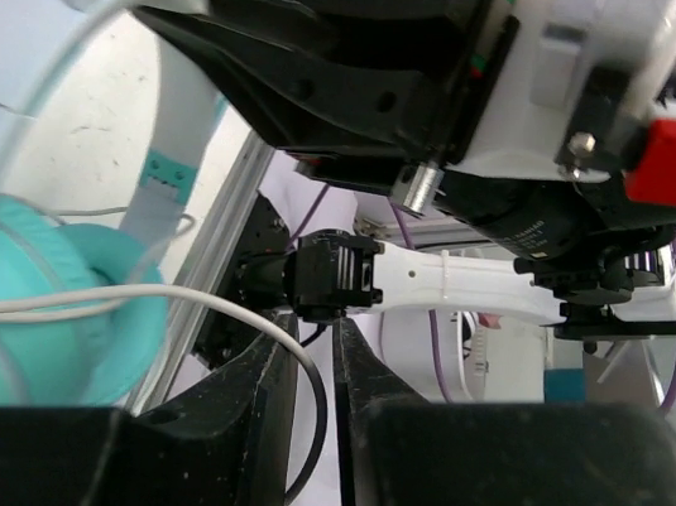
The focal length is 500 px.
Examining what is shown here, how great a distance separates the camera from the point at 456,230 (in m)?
0.79

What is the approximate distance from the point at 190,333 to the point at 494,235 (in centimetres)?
31.0

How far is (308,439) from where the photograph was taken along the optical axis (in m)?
0.65

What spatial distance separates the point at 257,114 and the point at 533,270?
17.3cm

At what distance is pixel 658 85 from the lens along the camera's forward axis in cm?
11.6

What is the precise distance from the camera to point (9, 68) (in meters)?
0.11

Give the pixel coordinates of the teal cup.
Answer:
(52, 331)

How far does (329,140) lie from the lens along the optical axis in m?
0.19

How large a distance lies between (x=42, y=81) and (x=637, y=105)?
141 millimetres

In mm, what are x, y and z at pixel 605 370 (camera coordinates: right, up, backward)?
(452, -198, -828)

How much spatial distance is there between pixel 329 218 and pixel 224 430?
68.3 centimetres

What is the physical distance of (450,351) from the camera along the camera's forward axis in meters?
0.86

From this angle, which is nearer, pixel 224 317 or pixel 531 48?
pixel 531 48

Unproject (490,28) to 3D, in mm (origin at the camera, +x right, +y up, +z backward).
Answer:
(47, 70, -156)

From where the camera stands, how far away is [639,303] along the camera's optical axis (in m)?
0.42

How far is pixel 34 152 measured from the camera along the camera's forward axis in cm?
33.5

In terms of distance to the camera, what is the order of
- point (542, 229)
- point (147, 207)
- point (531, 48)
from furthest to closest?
point (147, 207) > point (542, 229) > point (531, 48)

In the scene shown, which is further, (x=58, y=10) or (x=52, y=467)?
(x=58, y=10)

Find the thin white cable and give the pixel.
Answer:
(192, 293)
